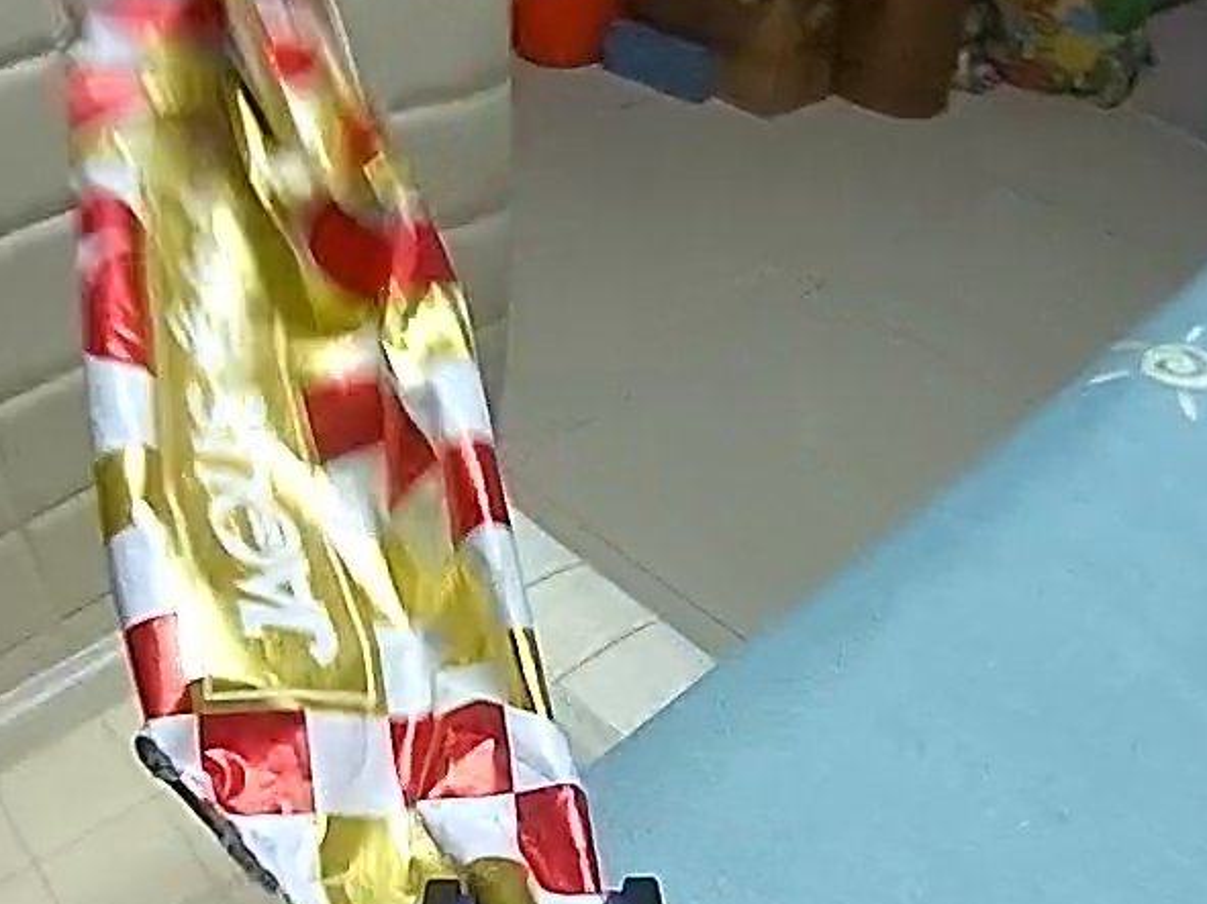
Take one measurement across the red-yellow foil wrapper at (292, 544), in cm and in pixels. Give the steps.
Physical size ≈ 4.5 cm
Edges: (112, 588), (504, 494)
Size in the image = √((504 - 112)² + (588 - 494)²) = 403 px
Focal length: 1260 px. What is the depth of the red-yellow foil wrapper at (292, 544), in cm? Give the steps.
Depth = focal length · physical size / size in the image = 1260 · 4.5 / 403 = 14.1 cm
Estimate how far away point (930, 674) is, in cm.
21.9
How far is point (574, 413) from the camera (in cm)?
145.0
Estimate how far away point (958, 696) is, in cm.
21.5
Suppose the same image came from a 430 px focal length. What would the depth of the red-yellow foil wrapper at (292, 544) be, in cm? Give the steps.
Depth = focal length · physical size / size in the image = 430 · 4.5 / 403 = 4.8 cm
